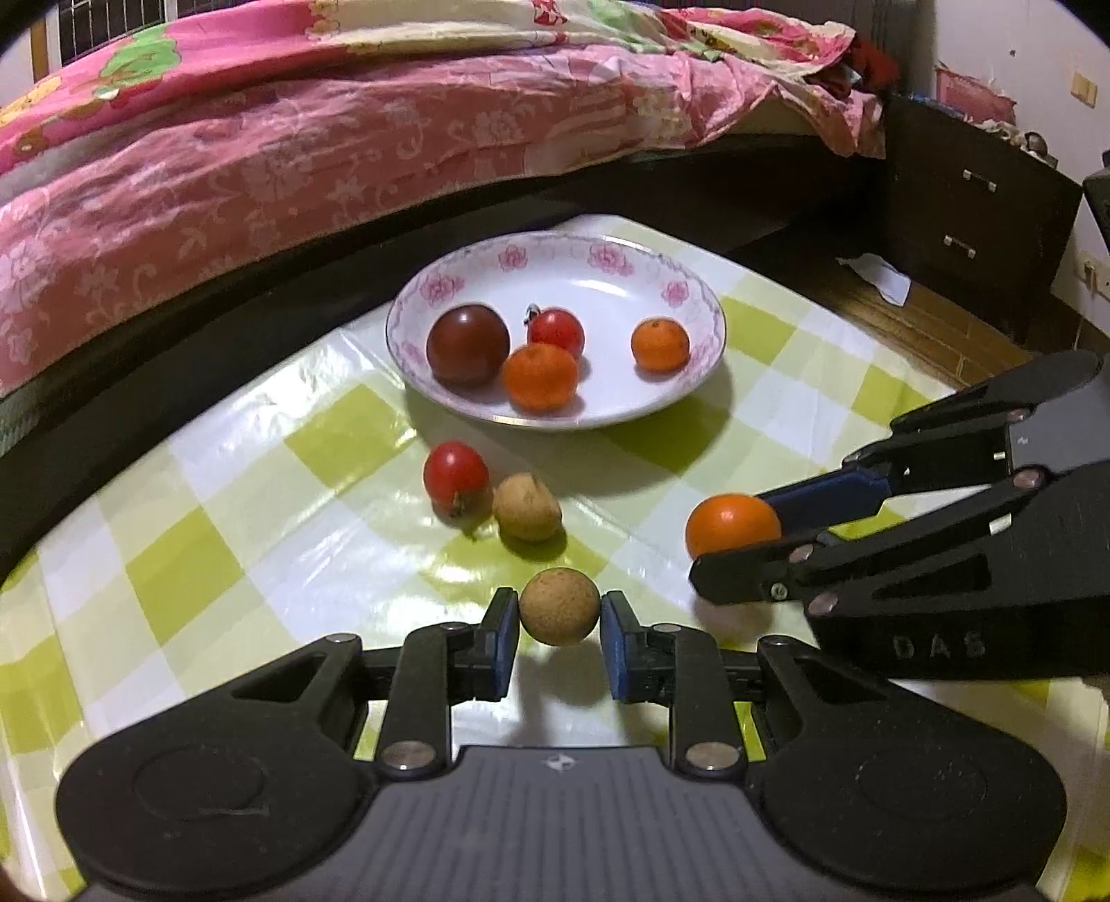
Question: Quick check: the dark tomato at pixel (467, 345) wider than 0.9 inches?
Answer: Yes

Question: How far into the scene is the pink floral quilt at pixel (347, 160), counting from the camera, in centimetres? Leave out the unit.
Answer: 25.6

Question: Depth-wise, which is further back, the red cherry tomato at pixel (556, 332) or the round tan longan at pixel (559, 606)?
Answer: red cherry tomato

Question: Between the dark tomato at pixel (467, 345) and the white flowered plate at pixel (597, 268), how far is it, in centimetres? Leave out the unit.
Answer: 13.2

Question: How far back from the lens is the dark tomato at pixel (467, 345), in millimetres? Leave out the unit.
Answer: 243

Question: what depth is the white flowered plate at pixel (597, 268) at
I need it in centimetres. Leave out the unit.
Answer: 32.4

